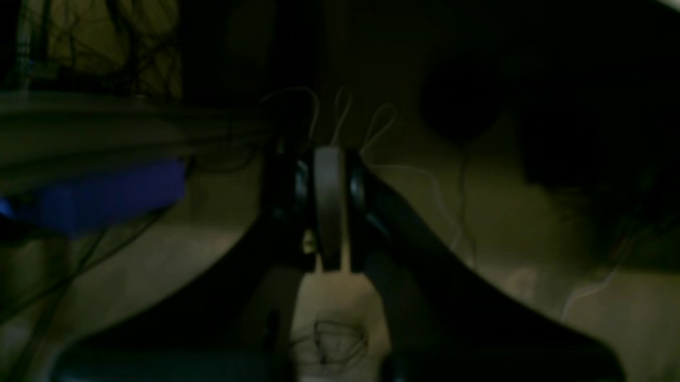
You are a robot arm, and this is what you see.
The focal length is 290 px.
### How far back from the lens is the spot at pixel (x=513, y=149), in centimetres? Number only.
42.1

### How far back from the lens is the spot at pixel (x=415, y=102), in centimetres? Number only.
41.2

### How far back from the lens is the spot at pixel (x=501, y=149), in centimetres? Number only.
42.1

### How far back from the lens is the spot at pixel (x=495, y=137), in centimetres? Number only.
41.9

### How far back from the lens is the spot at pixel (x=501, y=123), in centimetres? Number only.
41.5

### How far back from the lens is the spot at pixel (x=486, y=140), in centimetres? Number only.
42.0

